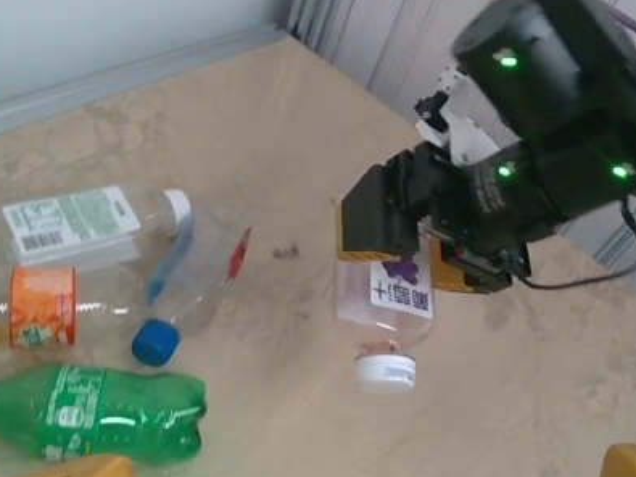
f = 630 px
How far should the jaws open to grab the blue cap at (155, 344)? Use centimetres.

around 3.0cm

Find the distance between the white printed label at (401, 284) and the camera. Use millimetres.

around 424mm

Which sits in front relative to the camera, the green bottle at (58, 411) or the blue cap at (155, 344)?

the green bottle

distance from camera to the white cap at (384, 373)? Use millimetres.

around 404mm

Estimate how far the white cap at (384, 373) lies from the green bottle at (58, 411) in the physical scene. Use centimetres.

around 20.1cm

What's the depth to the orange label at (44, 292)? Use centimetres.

around 42.7cm

